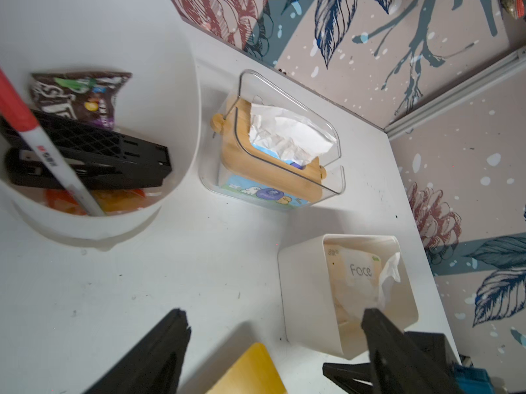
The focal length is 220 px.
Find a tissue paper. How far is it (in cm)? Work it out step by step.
Location: (283, 132)
Edges: (250, 118), (324, 153)
Apparent span = √((324 − 250)² + (153 − 118)²) = 82 px
Real span ≈ 11.5 cm
Depth = focal length × real span ÷ apparent span = 220 × 11.5 ÷ 82 = 30.9 cm
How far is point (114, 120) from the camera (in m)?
0.21
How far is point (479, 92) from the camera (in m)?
0.69
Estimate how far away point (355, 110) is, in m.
0.77
